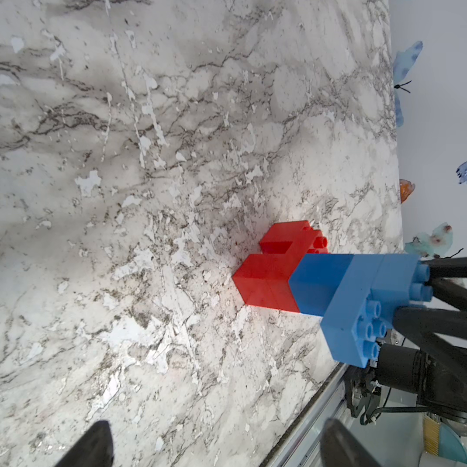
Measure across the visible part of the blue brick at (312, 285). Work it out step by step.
Real size: about 4.6 cm
Endpoints: (299, 310), (329, 253)
Size in pixels = sqrt((329 - 299)^2 + (310 - 253)^2) = 64 px
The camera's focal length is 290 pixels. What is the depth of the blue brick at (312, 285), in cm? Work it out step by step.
Depth = focal length * real size / size in pixels = 290 * 4.6 / 64 = 20.8 cm
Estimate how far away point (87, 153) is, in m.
0.173
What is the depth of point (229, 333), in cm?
26.2
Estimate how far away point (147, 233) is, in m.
0.202
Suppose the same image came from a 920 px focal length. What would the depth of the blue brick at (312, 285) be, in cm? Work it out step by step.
Depth = focal length * real size / size in pixels = 920 * 4.6 / 64 = 66.1 cm
